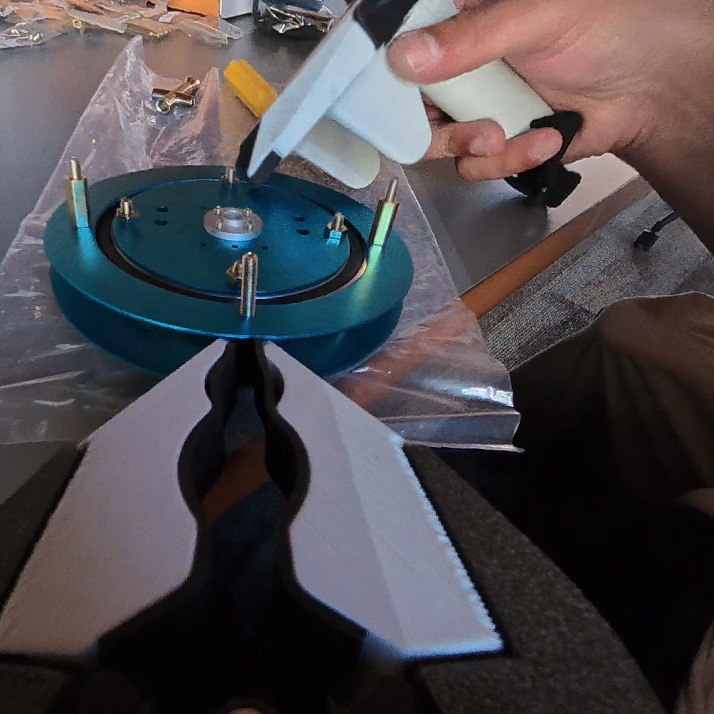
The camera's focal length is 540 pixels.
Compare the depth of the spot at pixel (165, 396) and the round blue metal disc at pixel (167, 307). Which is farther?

round blue metal disc at pixel (167, 307)

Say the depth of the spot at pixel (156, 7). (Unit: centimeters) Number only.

45.2

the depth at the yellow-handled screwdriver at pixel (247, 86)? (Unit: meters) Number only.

0.340

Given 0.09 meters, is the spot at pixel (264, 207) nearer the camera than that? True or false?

False

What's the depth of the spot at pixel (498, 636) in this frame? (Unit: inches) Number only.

2.7

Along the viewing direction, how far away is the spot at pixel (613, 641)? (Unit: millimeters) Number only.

70

